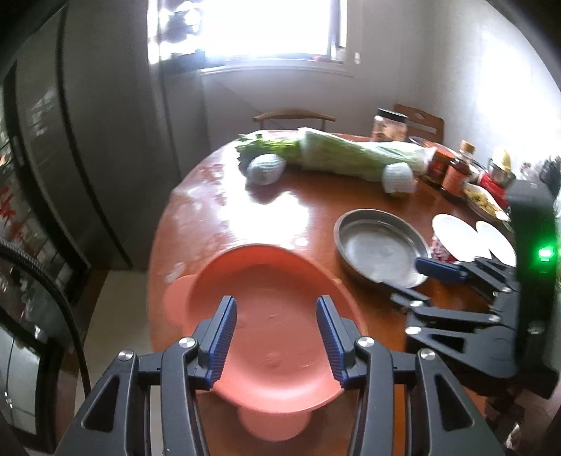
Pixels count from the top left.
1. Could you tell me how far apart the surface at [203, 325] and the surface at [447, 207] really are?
0.510 m
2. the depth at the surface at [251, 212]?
0.322 m
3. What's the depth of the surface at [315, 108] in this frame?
1.150 m
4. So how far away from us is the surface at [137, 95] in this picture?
0.480 m
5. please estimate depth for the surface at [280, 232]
0.292 m
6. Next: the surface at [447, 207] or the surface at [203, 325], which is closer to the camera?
the surface at [203, 325]
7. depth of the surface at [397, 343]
0.180 m
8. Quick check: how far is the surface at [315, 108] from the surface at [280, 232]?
1.228 m
